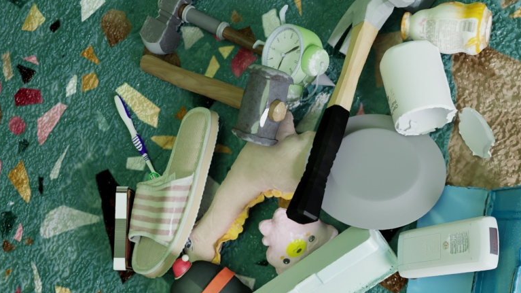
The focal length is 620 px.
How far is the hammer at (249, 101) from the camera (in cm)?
88.4
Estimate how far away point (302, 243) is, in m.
0.81
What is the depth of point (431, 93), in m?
0.73
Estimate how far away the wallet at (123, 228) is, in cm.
93.9
